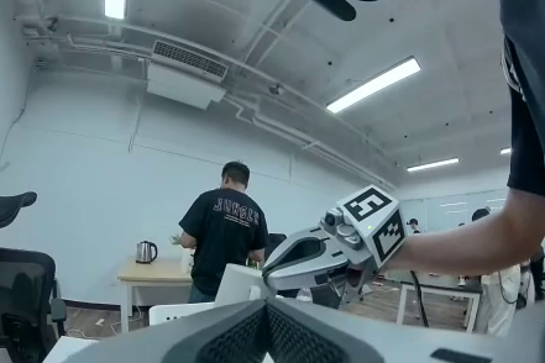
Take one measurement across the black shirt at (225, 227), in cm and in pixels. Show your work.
Physical span ≈ 49.2 cm
Edges: (194, 257), (253, 202)
Apparent span = √((253 − 194)² + (257 − 202)²) = 81 px
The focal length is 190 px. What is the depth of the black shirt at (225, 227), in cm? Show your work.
Depth = focal length × physical span / apparent span = 190 × 49.2 / 81 = 115.4 cm
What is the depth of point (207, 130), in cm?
276.0
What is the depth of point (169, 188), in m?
2.426
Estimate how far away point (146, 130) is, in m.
2.274
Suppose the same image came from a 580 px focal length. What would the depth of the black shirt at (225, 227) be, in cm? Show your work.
Depth = focal length × physical span / apparent span = 580 × 49.2 / 81 = 352.3 cm
